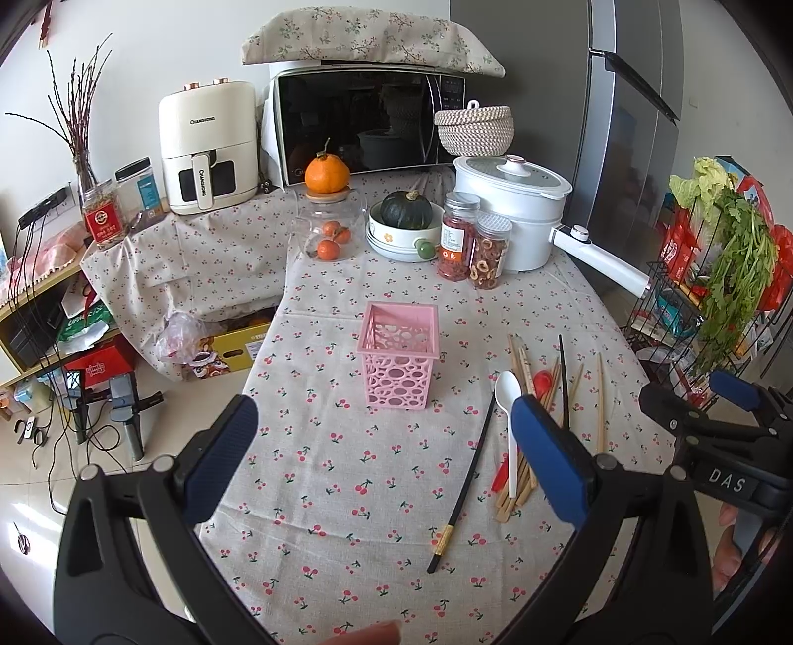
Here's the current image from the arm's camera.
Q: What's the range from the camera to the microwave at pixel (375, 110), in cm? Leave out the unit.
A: 55.7
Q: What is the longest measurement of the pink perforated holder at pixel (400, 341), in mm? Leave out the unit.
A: 117
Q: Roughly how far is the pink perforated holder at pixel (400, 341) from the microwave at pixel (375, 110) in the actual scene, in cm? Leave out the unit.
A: 51.3
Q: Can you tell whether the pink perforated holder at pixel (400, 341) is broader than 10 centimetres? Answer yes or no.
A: No.
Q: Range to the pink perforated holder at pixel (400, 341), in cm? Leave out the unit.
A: 35.2
